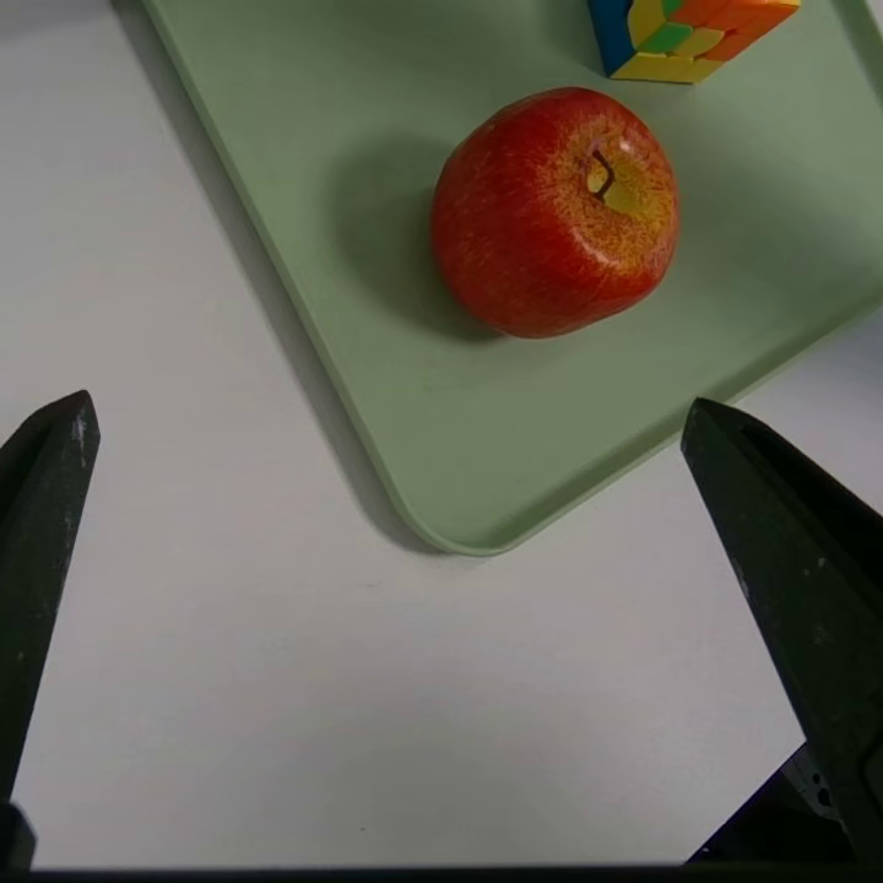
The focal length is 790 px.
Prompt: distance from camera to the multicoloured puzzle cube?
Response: I'd estimate 12.8 inches.

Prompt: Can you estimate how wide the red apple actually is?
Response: I'd estimate 3.1 inches.

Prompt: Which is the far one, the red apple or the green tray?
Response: The green tray is further away.

